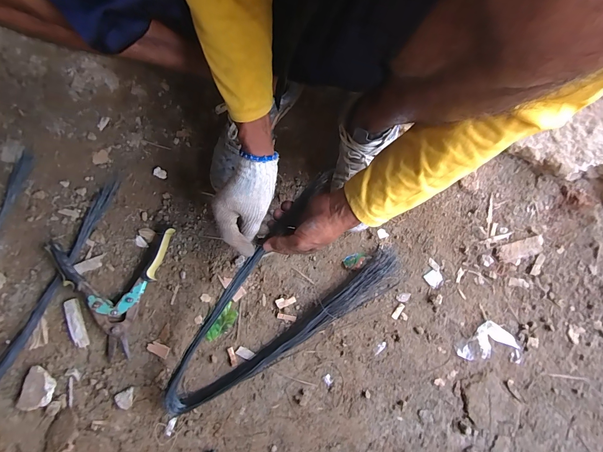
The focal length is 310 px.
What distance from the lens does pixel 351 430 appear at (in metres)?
0.50

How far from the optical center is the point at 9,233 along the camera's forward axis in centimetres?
57.9

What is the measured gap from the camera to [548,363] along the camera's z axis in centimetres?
54.6

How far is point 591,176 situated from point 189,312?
785 mm

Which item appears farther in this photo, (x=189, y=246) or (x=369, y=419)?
(x=189, y=246)

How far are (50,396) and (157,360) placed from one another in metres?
0.18

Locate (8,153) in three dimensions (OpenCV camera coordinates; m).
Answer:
(-0.578, -0.143, 0.607)

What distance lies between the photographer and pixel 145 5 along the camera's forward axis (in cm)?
31.4

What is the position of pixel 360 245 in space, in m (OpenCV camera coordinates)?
(0.112, 0.038, 0.583)

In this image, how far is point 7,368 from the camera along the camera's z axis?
1.746 ft

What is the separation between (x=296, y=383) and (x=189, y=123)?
0.53 m

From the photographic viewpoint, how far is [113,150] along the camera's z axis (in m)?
0.61

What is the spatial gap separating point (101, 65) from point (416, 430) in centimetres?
87.6

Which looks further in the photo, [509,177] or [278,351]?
[509,177]

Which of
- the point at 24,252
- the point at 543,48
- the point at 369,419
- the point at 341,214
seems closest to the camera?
the point at 543,48

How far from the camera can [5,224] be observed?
57.3cm

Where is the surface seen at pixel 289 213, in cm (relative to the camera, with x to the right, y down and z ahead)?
(-2.0, -2.1, 49.9)

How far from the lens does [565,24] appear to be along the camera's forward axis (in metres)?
0.12

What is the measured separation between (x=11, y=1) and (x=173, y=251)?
0.39 metres

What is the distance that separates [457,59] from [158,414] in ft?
2.08

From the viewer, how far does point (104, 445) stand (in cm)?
51.1

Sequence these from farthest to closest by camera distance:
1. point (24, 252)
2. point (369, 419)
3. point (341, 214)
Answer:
point (24, 252) → point (369, 419) → point (341, 214)

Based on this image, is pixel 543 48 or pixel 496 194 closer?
pixel 543 48
